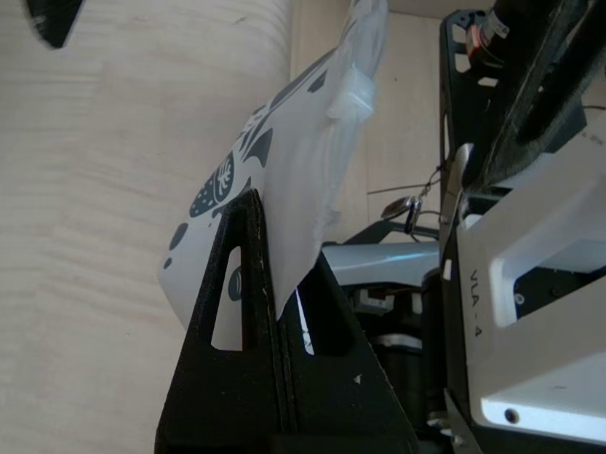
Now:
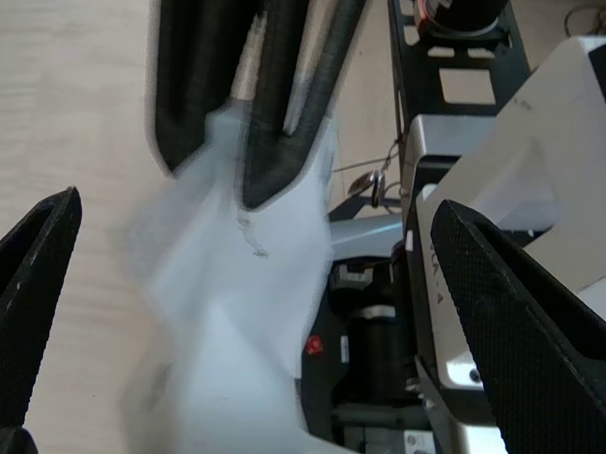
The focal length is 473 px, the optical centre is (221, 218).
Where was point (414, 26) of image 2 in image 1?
[465, 54]
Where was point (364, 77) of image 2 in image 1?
[398, 103]
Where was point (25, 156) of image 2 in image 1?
[81, 144]
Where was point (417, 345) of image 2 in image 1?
[447, 378]
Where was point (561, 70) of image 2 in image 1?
out of view
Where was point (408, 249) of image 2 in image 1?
[445, 278]
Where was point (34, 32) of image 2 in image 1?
[99, 23]
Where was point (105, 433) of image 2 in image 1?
[146, 435]
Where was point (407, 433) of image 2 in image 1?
out of view
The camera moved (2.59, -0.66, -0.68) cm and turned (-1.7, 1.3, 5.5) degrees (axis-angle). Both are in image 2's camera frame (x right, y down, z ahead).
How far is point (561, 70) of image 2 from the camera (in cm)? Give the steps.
Same point in image 1: out of view, so can't triangulate
Depth by eye ≈ 28.1 cm
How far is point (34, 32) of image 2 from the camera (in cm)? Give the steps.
Same point in image 1: (99, 23)
Lens distortion: small
Corrected for the turn = (99, 23) rotated by (1.7, -1.3, -5.5) degrees = (67, 18)
Parallax in x = 67 - 34 = 33 px
Pixels from centre = 67 - 221 = -154 px
Depth = (focal length * move right - pixels from centre * move ahead) / parallax = (473 * 2.59 - (-154) * (-0.68)) / 33 = (1225.07 - 104.72) / 33 = 1120.35 / 33 = 33.9 cm
